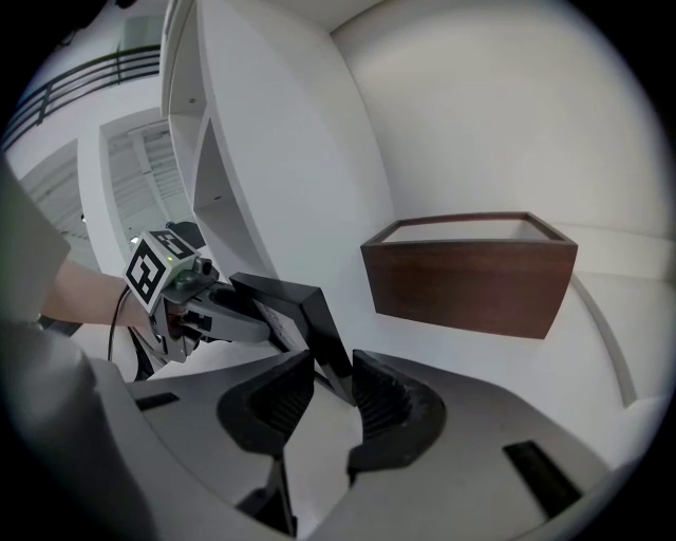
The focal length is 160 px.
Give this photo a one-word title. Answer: Gripping
Estimate depth: the brown wooden box located at (x=471, y=275). Answer: The depth is 111 mm.
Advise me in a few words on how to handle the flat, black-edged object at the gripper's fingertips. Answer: Grip its edges gently.
Which is closest to the camera between the spot at pixel (x=270, y=230) and the spot at pixel (x=250, y=244)? Answer: Closer: the spot at pixel (x=270, y=230)
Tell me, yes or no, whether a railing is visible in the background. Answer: Yes, there is a railing at the upper left.
